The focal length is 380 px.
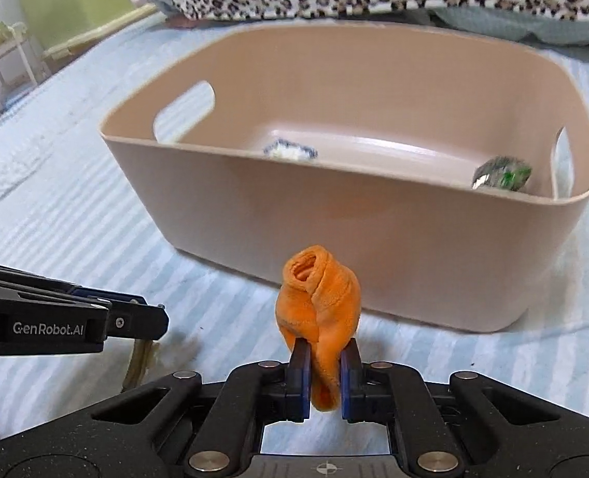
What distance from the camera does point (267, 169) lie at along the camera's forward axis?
16.7 centimetres

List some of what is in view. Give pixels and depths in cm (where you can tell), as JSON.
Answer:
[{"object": "small white rack", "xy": [2, 52]}, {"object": "beige plastic bin", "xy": [360, 228], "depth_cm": 17.1}, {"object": "green-silver crumpled wrapper", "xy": [502, 173], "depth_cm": 24.0}, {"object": "orange rolled cloth", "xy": [321, 305], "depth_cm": 12.4}, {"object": "blue-and-white packet", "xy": [290, 150]}]

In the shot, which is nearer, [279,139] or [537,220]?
[537,220]

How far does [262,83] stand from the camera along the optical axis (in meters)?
0.361

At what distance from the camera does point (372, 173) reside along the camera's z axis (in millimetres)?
144

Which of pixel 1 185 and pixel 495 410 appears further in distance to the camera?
pixel 1 185

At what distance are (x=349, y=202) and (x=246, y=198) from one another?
0.055 meters

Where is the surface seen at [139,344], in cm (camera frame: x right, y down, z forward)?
(-10.6, 6.9, 24.1)

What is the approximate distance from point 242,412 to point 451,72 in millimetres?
300

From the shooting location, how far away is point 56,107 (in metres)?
0.651

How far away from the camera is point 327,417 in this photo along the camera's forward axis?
0.613ft

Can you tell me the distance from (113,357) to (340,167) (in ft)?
0.657

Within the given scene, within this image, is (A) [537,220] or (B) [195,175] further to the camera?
(B) [195,175]

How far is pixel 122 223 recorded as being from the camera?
336 millimetres

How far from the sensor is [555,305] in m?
0.200

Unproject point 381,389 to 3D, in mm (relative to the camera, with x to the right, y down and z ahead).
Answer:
(21, 37, 89)

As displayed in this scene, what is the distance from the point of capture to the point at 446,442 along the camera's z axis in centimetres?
5.8

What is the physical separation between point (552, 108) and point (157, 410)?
0.288m
